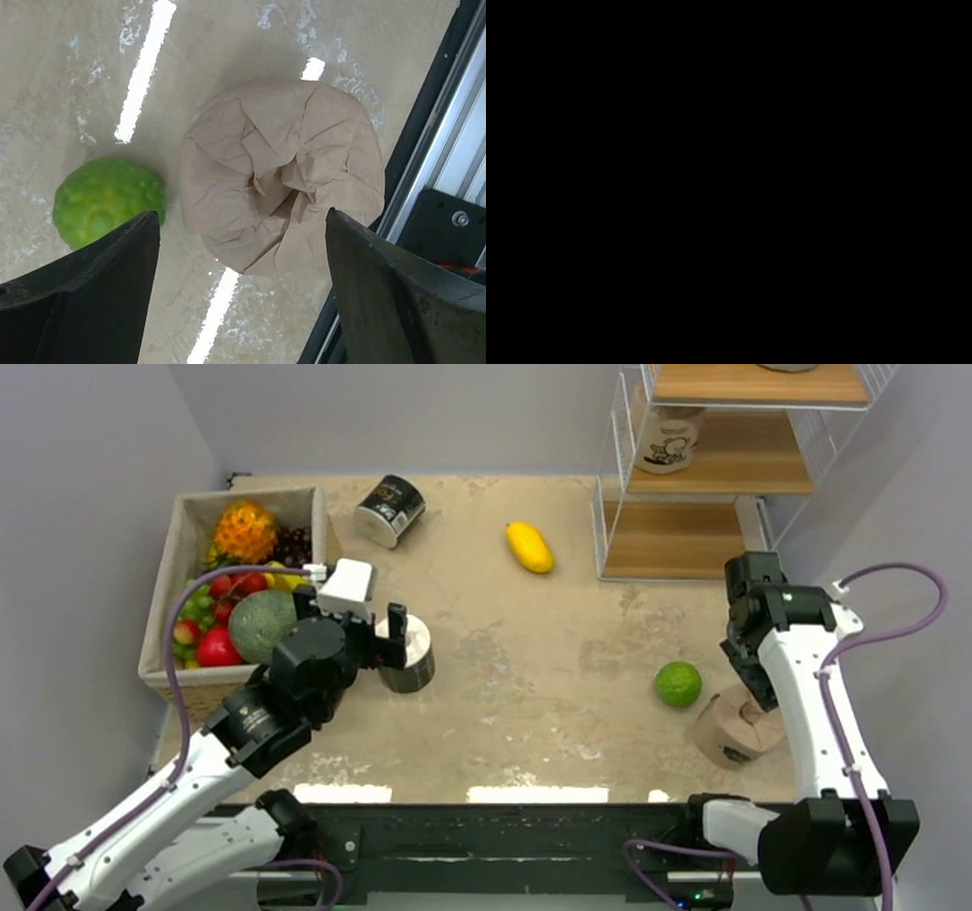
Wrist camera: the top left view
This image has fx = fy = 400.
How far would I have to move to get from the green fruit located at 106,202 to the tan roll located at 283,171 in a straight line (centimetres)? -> I get 11.5 cm.
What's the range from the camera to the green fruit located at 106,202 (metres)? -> It's 0.248 m away.
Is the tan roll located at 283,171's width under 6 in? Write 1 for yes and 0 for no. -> 1
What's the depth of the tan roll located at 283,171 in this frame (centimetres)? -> Its depth is about 20.8 cm.
